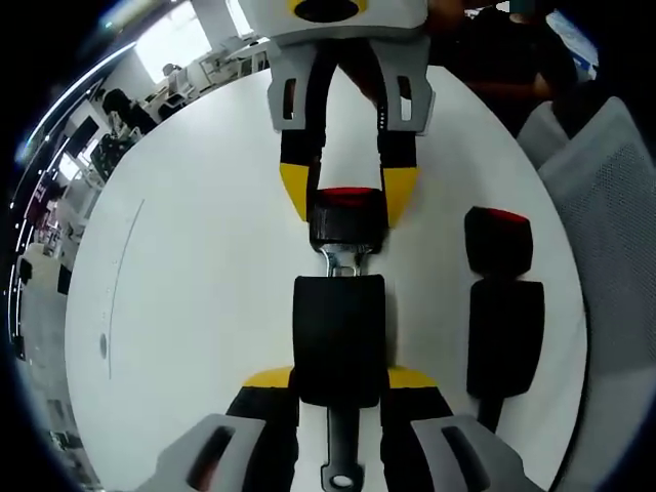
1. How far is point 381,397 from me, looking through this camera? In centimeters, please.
That's 8.7 centimeters.
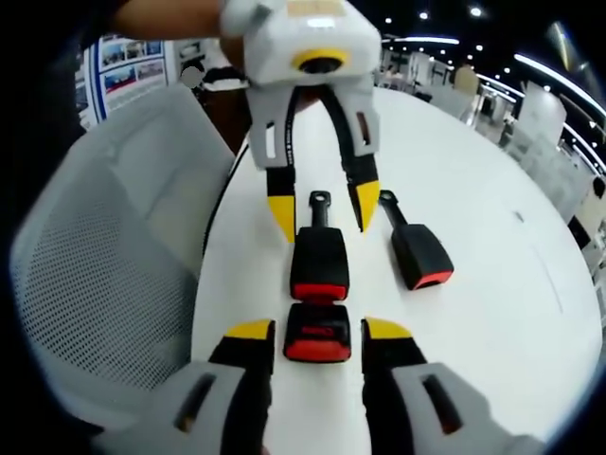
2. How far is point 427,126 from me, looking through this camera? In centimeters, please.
That's 58.5 centimeters.
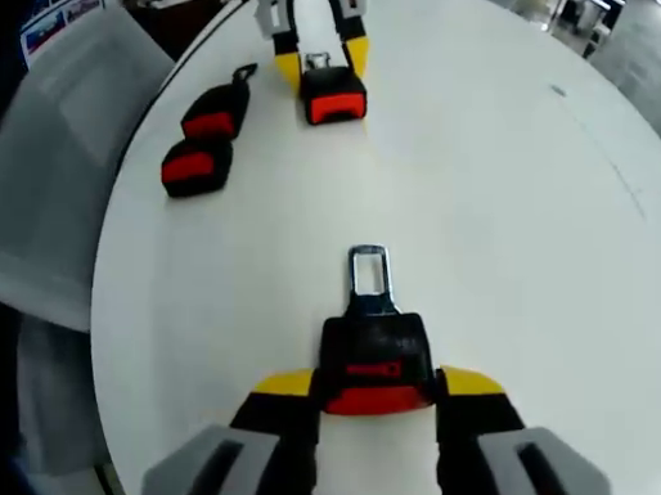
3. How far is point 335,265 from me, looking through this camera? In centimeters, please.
That's 15.6 centimeters.
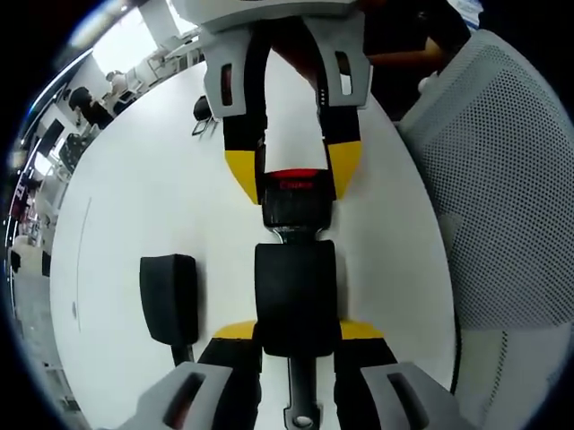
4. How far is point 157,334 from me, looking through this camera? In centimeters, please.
That's 10.6 centimeters.
